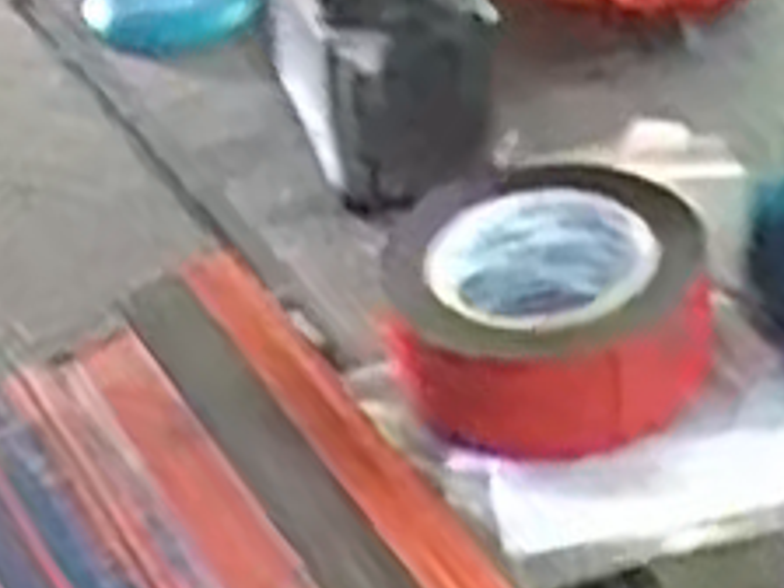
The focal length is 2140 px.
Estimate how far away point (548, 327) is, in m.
0.789
